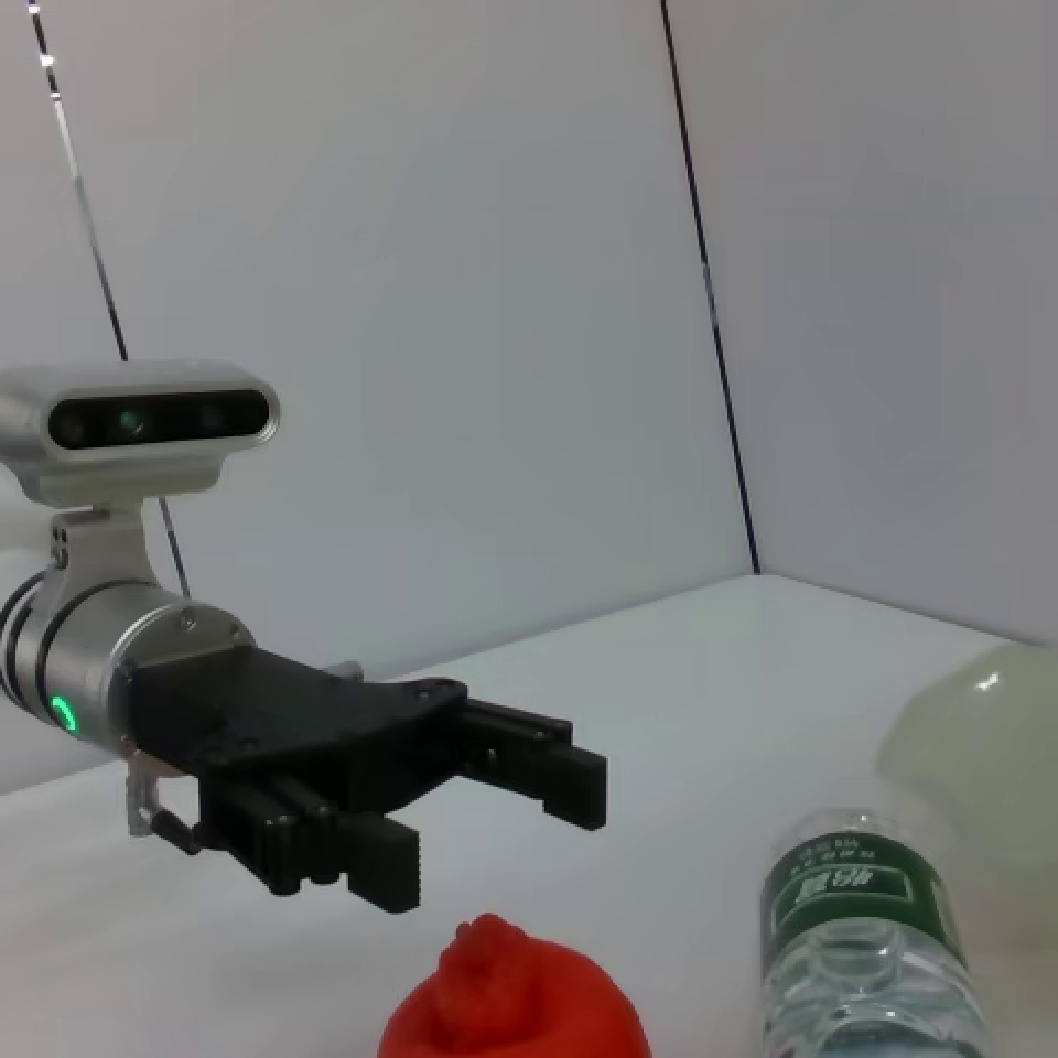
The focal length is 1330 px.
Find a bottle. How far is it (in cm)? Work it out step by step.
Pixel: (865, 964)
Opposite edges: (764, 935), (955, 932)
Size in the image = √((955 − 764)² + (935 − 932)²) = 191 px
Real size ≈ 5.3 cm
Distance = focal length × real size ÷ size in the image = 1330 × 5.3 ÷ 191 = 36.9 cm
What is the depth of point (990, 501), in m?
0.74
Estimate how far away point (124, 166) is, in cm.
80.4
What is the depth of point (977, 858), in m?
0.47
